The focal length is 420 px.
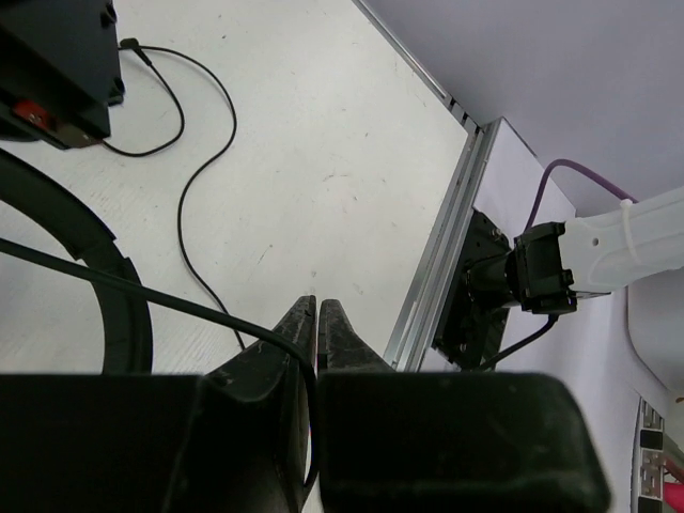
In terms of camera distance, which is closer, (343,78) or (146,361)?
(146,361)

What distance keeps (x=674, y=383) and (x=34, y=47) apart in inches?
39.15

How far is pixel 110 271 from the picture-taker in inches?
6.58

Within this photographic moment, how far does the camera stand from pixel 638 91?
1.764 ft

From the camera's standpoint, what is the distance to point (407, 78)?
538 millimetres

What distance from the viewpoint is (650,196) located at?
25.99 inches

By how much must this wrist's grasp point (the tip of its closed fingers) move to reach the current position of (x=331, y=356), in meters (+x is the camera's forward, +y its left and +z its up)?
(-0.059, -0.005, -0.004)

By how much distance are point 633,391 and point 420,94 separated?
624mm

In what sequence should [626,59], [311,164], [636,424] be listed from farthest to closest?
[636,424], [626,59], [311,164]

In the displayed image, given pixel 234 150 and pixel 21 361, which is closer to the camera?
pixel 21 361

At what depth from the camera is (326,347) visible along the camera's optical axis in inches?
3.78

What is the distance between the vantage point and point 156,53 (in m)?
0.35

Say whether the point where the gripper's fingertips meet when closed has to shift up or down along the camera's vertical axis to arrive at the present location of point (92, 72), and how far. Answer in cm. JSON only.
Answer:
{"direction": "up", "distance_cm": 5.6}

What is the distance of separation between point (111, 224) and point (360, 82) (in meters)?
0.32

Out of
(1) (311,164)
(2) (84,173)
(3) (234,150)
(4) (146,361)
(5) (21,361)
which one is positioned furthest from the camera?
(1) (311,164)

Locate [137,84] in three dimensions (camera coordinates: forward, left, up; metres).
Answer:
(0.331, 0.156, 0.140)

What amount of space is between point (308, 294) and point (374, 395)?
0.35 m

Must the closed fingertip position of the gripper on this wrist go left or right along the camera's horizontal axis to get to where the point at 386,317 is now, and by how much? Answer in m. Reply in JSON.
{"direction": "right", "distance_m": 0.059}

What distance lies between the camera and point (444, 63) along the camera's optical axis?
598mm

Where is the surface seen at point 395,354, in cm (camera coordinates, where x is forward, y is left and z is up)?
(42.8, -6.3, -9.5)

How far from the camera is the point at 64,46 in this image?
0.08 meters

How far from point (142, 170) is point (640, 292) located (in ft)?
2.73

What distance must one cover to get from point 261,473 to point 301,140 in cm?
38.7

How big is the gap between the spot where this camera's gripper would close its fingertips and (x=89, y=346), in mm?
203

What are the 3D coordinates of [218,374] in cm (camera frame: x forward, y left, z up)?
(8.0, 2.2, -2.2)

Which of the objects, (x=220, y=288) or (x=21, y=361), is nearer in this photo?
(x=21, y=361)

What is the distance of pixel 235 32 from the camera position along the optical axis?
0.40 m
